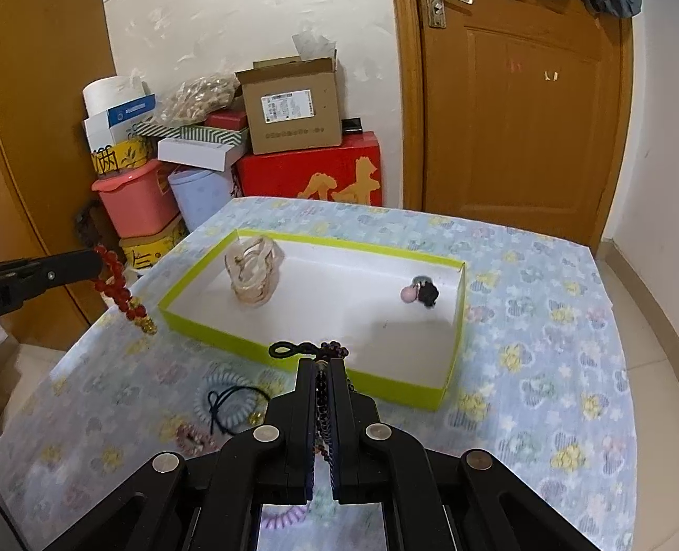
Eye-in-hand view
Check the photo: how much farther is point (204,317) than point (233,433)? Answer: I'd say 105 millimeters.
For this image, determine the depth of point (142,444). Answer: Roughly 204 millimeters from the viewpoint.
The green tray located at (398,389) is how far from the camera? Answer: Somewhere near 218 millimeters.
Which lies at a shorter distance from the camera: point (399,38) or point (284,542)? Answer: Point (284,542) is in front.
